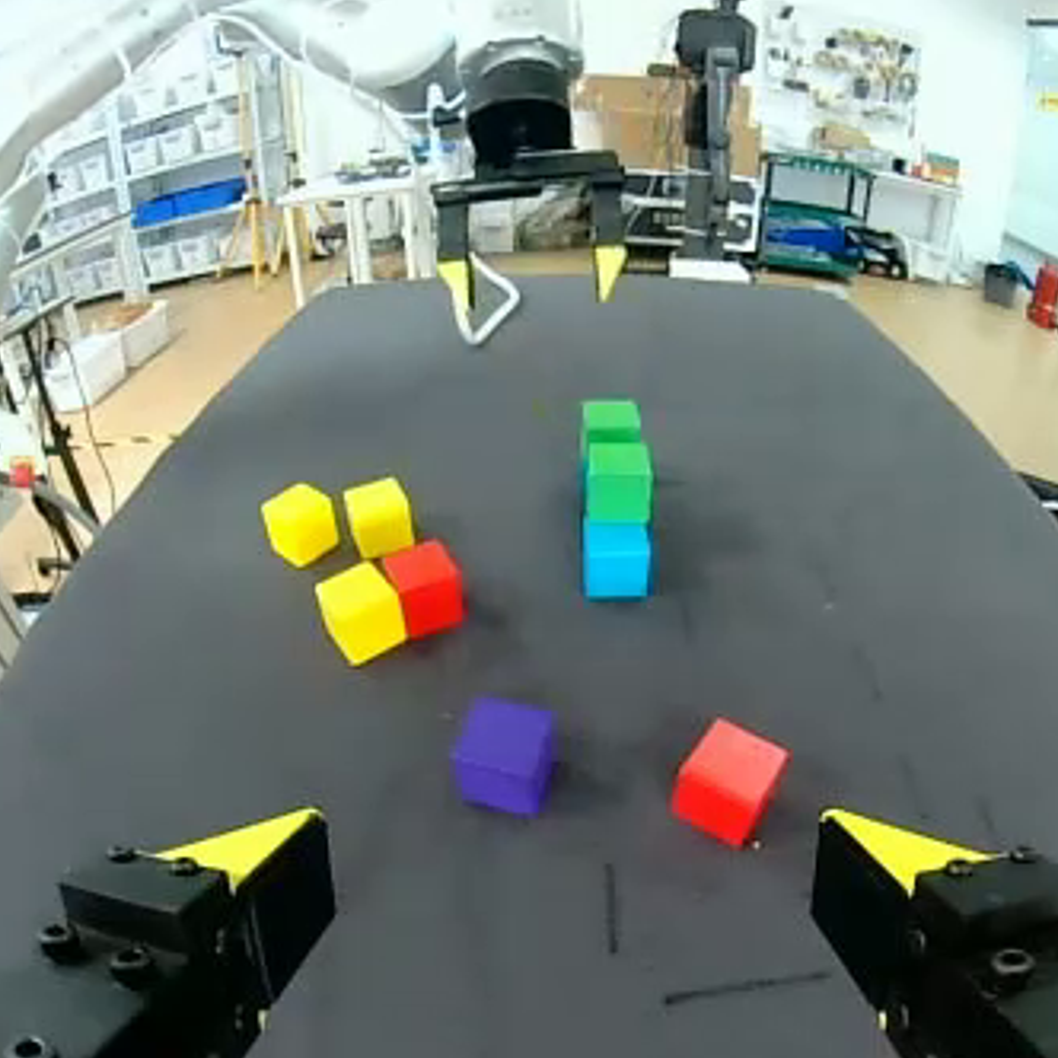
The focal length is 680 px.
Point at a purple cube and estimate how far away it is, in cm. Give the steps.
Position in the image: (501, 760)
Edge pixels: (455, 743), (551, 767)
Span in pixels = sqrt((551 - 455)**2 + (767 - 743)**2) = 99 px
Actual span ~ 3.5 cm
Distance = focal length * actual span / span in pixels = 680 * 3.5 / 99 = 24.0 cm
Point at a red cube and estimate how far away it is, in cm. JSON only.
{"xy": [728, 782], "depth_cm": 22.0}
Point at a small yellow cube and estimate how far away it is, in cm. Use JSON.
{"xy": [304, 536], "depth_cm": 34.2}
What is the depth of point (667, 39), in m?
2.933
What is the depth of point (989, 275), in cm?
371.6
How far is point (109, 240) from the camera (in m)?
3.366
